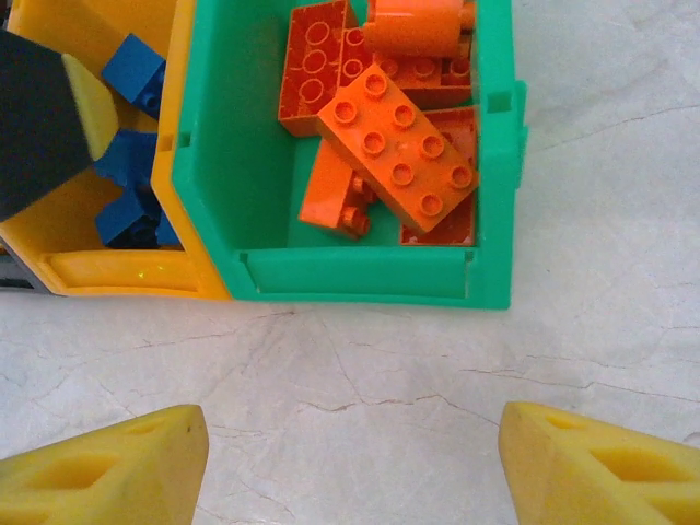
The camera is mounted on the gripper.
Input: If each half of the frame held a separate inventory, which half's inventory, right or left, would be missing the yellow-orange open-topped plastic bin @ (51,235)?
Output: Right
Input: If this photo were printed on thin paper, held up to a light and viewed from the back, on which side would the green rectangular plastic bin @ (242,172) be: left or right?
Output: Right
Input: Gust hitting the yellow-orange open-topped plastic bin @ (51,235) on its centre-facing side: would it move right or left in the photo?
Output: Left
